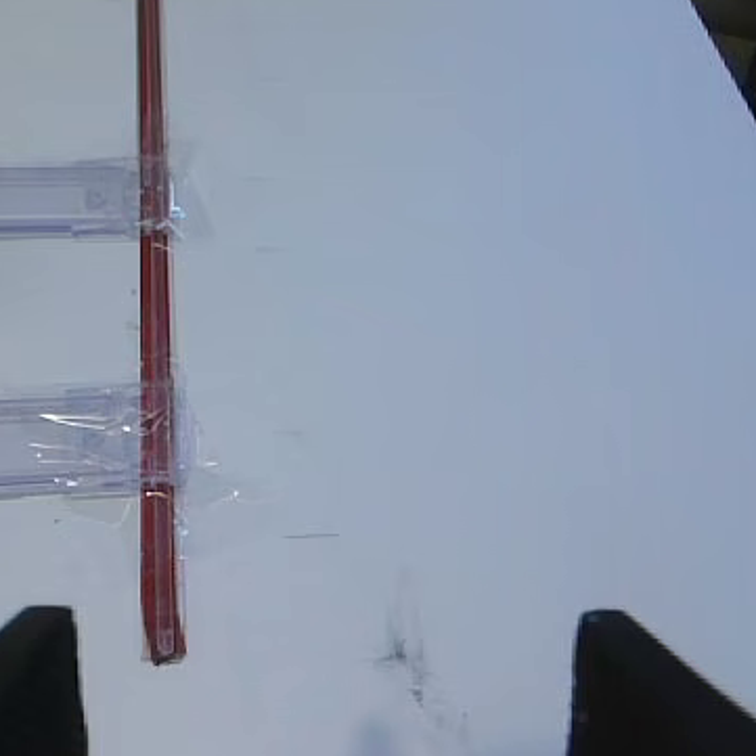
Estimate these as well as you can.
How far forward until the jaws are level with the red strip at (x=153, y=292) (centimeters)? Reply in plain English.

26.8 cm from the fingertips.

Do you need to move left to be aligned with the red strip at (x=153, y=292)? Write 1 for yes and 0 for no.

1

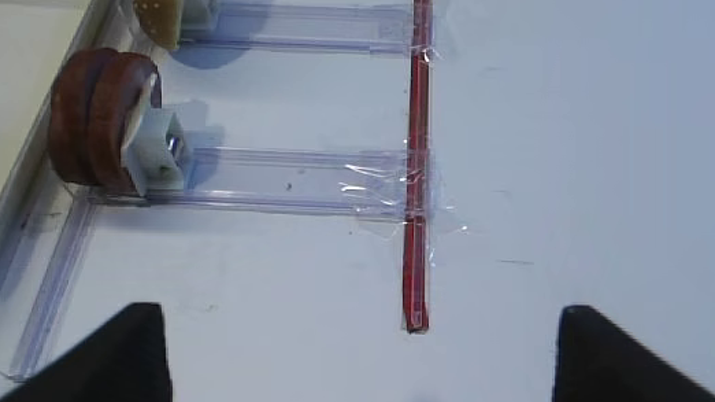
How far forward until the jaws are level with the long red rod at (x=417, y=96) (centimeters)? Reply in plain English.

26.8 cm from the fingertips.

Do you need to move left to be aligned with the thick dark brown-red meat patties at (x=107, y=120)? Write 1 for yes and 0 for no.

1

